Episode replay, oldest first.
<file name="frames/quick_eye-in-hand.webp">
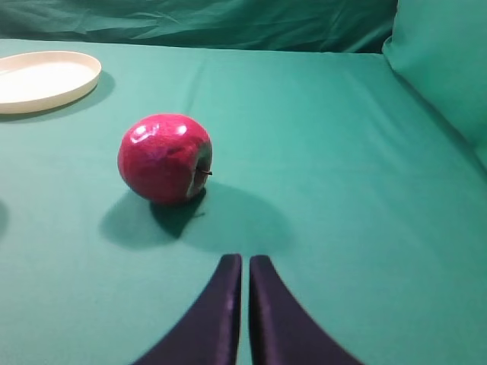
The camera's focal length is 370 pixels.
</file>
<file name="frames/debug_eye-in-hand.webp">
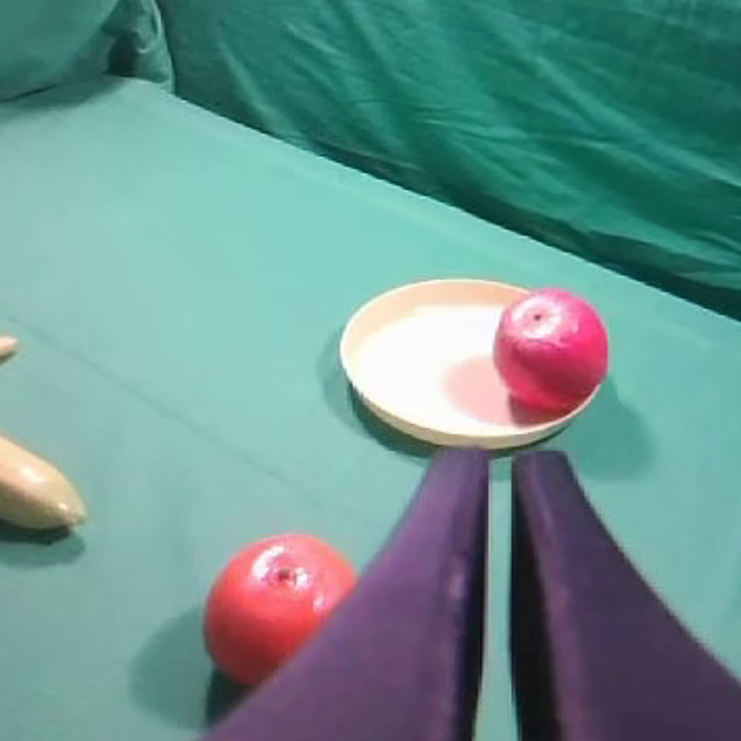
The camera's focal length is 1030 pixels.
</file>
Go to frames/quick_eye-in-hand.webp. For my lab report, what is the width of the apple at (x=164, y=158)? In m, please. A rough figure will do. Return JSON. {"estimate_m": 0.08}
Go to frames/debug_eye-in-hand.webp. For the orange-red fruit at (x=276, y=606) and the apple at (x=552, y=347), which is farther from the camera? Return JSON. {"estimate": "apple"}
